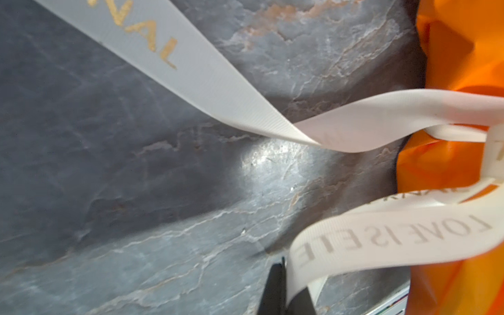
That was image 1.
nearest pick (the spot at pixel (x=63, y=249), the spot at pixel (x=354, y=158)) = the spot at pixel (x=63, y=249)
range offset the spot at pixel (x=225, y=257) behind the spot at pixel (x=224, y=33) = 0.046 meters
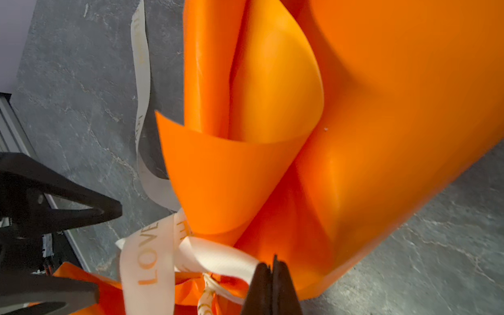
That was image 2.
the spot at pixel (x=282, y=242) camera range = 0.130 meters
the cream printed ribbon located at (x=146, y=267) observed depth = 0.147 meters
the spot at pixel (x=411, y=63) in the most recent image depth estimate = 0.087 meters
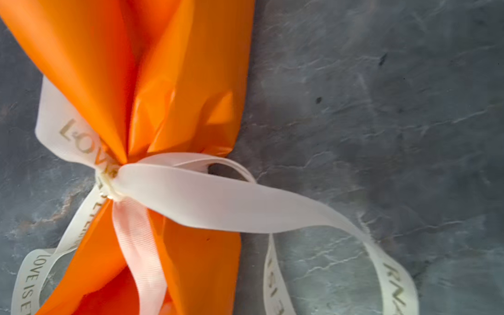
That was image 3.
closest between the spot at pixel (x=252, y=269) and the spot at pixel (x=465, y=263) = the spot at pixel (x=465, y=263)
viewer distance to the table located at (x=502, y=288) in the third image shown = 0.146 meters
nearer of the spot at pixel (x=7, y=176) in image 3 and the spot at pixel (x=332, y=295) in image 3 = the spot at pixel (x=332, y=295) in image 3
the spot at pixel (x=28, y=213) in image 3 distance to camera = 0.255 meters
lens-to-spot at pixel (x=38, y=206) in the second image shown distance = 0.219 meters
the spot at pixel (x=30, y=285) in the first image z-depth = 0.102 meters
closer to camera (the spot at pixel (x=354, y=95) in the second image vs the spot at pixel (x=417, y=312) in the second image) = the spot at pixel (x=354, y=95) in the second image
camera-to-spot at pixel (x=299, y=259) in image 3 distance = 0.174 meters
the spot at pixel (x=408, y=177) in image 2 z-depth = 0.095 meters
